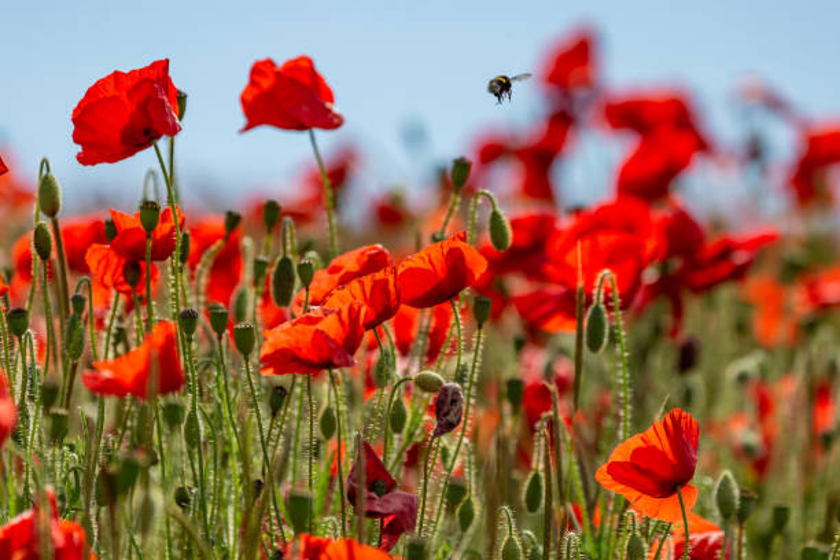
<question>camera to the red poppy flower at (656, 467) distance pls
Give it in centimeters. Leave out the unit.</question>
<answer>96.5</answer>
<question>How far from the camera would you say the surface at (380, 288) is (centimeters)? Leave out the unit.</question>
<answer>99.1</answer>
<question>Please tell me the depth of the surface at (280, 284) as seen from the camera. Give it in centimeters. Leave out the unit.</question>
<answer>117.0</answer>
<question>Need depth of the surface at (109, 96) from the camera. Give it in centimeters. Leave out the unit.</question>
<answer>107.0</answer>
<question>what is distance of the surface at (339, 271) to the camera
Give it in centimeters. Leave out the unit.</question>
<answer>105.7</answer>
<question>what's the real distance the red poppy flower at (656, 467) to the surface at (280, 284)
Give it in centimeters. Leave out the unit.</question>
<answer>33.4</answer>
